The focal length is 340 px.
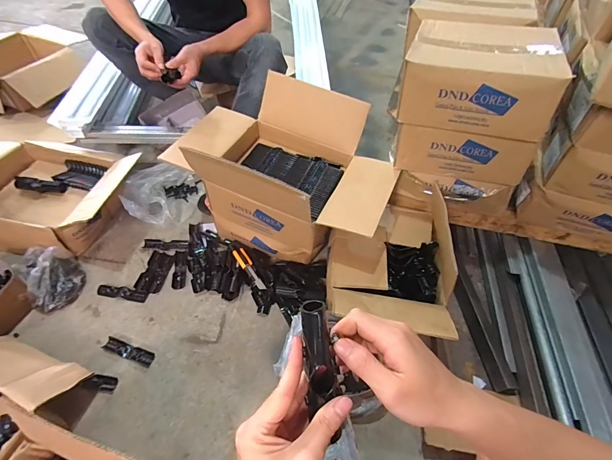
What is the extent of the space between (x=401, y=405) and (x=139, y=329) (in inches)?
30.90

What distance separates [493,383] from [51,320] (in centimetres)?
111.9

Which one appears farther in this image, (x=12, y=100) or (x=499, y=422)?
(x=12, y=100)

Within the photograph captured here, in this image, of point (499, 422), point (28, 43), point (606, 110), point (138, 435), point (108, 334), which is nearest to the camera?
point (499, 422)

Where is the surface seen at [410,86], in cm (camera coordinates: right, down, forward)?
(22.2, -30.2, 71.7)

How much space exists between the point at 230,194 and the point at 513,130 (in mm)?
652

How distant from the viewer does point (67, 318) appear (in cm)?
89.7

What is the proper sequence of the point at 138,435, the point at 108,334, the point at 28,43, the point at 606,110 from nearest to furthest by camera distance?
the point at 606,110, the point at 138,435, the point at 108,334, the point at 28,43

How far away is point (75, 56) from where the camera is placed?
1569 millimetres

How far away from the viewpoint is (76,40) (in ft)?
5.484

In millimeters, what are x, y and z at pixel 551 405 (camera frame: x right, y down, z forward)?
(563, 402, 725)

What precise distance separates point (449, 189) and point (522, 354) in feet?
1.497

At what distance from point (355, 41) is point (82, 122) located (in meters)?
1.450

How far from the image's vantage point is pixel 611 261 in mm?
930

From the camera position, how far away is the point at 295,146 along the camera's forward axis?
1.003 m

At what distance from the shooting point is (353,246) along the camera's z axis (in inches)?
35.48

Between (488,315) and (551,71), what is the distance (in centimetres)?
59.2

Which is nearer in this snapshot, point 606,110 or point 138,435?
point 606,110

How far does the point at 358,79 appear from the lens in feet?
5.794

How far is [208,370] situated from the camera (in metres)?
0.814

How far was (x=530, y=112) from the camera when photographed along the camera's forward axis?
0.655 metres

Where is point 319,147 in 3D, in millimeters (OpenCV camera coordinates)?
(40, -234, 982)

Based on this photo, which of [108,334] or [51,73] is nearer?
[108,334]
